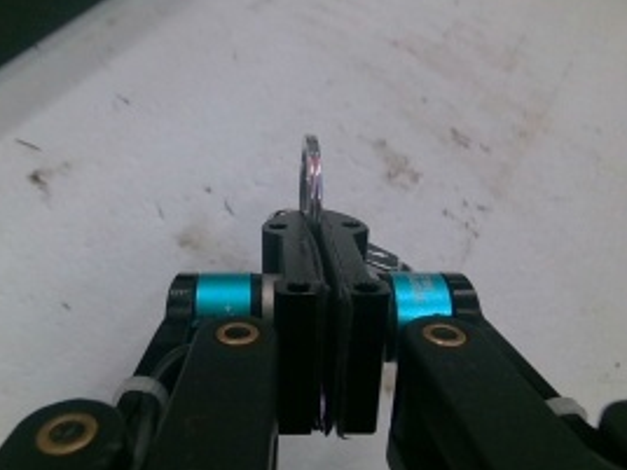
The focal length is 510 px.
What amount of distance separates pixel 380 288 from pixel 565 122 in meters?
0.165

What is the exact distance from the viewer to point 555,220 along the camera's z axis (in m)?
0.184

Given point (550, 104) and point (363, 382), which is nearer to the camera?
point (363, 382)

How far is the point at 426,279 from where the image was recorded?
0.092 metres

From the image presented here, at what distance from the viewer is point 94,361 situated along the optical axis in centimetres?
12.6

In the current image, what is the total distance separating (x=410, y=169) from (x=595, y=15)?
14.8cm

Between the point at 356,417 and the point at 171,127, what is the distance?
0.122 metres

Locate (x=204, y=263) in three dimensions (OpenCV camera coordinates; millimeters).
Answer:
(-32, 8, 147)

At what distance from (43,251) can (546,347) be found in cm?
15.1

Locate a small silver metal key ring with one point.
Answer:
(309, 178)

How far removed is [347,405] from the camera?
83 mm

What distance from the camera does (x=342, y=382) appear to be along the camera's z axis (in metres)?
0.084

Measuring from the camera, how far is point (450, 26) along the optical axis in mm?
229

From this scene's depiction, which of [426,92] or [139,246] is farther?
[426,92]

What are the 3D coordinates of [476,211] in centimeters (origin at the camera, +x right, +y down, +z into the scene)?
(5.5, -0.8, 17.9)

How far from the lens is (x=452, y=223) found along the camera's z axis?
174 millimetres

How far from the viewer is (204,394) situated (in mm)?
61

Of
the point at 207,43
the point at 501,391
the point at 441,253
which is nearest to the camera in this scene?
the point at 501,391
